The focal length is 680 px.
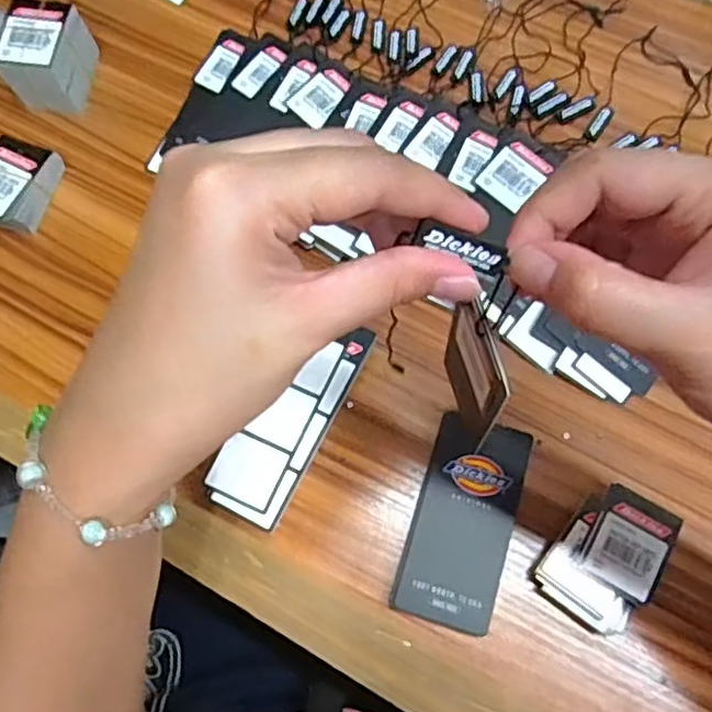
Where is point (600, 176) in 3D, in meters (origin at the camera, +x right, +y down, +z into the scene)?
(0.067, -0.049, 0.186)

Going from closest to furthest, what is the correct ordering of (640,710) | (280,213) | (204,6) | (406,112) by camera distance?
(280,213) → (640,710) → (406,112) → (204,6)

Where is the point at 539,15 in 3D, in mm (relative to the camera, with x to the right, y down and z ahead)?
(129, -240, 481)

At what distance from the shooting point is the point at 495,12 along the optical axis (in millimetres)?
475

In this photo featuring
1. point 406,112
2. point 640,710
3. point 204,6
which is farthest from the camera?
point 204,6

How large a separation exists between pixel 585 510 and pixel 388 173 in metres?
0.253

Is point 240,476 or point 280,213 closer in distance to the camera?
point 280,213

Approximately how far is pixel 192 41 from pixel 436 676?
1.428 ft

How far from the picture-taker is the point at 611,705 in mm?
341

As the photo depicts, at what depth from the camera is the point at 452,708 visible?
0.341m

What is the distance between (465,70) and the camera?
1.528 feet

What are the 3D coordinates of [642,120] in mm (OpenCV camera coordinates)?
(189, -156, 451)

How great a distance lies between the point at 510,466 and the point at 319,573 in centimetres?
11.8

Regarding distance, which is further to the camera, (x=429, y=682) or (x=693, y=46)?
(x=693, y=46)

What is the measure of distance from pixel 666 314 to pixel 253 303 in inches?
4.19

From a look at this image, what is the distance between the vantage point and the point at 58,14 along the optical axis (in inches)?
16.73

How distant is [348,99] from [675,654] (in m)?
0.374

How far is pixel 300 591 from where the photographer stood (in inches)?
14.14

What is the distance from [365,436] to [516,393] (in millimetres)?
89

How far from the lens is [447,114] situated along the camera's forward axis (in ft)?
1.431

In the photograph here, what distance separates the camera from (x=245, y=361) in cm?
17.6

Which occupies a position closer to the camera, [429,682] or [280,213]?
[280,213]

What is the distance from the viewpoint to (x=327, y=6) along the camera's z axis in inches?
19.03
